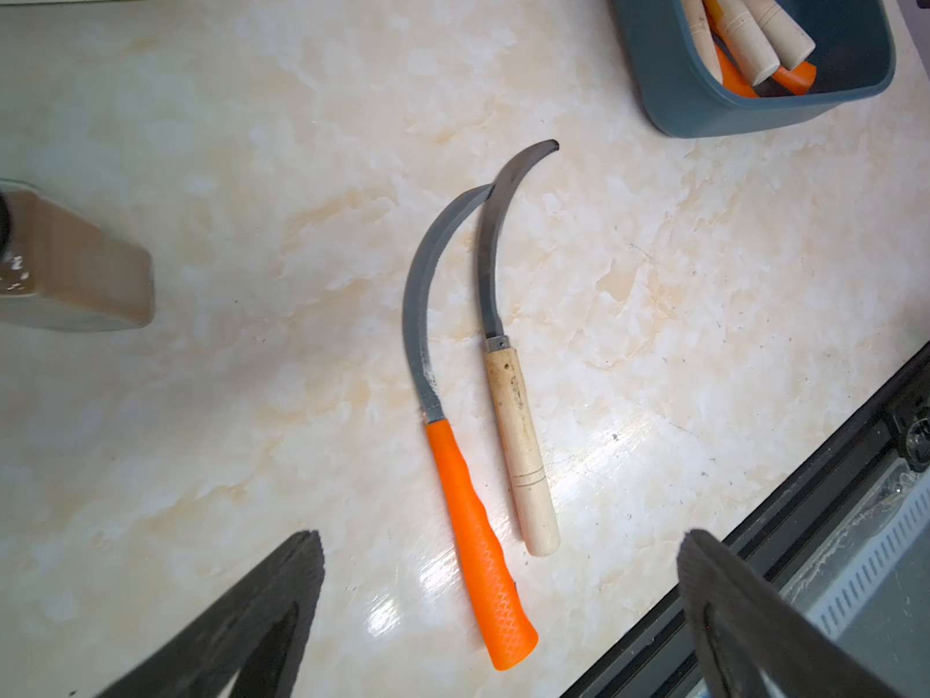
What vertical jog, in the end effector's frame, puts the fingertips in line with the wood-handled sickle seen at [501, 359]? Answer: Down 4.1 centimetres
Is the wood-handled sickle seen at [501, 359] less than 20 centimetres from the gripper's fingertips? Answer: Yes
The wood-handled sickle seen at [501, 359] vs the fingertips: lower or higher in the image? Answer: Higher
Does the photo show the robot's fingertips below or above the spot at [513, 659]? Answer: Above
